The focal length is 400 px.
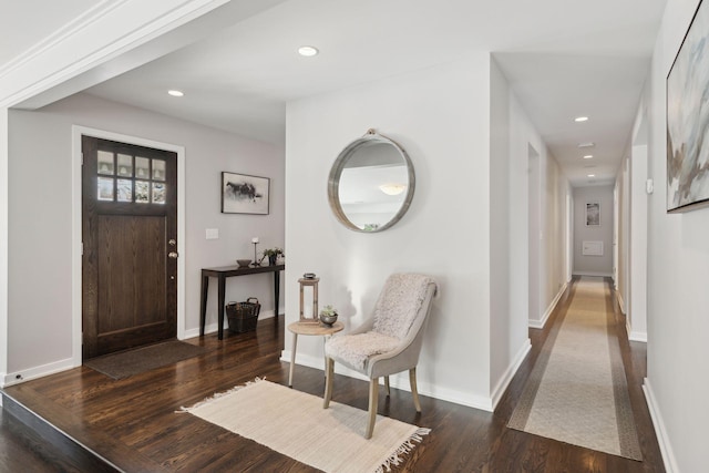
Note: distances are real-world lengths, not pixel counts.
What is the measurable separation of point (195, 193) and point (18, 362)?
2133 mm

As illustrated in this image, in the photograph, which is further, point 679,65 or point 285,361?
point 285,361

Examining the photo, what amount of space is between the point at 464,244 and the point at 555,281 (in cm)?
443

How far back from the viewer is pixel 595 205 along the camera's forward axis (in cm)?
1022

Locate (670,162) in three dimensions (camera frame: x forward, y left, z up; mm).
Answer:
(1834, -1440, 338)

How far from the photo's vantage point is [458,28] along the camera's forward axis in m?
2.32

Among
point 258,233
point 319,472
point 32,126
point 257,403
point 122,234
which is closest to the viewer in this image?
point 319,472

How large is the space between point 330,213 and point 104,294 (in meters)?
2.25

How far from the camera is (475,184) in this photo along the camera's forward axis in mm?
2697

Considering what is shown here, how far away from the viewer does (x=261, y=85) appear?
10.7 feet

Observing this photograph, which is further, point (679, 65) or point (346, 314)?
point (346, 314)

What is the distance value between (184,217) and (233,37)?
2374mm

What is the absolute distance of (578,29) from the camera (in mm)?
2330

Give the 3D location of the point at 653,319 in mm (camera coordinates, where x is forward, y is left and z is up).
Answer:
(2623, -1944, -541)

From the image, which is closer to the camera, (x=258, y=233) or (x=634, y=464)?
(x=634, y=464)

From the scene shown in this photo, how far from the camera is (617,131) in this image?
15.0 feet

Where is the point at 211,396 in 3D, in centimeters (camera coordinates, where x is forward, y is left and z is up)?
(283, 101, -112)

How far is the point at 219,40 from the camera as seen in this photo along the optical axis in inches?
97.6

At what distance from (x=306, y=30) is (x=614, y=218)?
938 centimetres

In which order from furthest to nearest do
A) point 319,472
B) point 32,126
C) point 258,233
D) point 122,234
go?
point 258,233, point 122,234, point 32,126, point 319,472

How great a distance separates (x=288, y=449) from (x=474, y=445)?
1.01m

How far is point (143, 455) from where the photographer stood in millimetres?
2090

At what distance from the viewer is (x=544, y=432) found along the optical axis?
2.34 m
